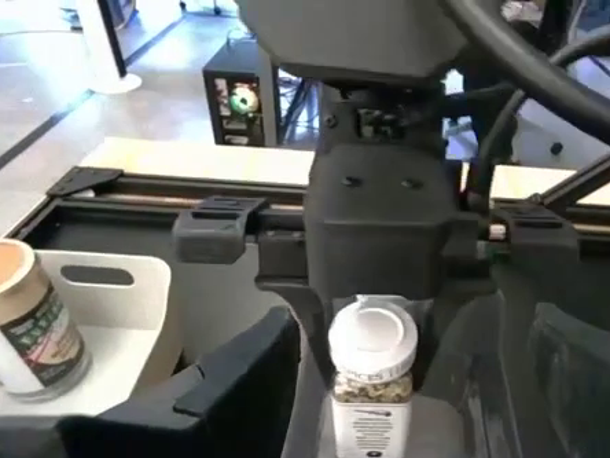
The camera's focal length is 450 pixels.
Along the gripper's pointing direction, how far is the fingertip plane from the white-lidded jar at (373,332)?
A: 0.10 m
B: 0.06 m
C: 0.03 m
A
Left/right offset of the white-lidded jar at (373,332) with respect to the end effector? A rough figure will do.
Left: 0.01 m
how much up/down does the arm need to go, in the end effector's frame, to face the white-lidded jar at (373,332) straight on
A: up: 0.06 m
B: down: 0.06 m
B
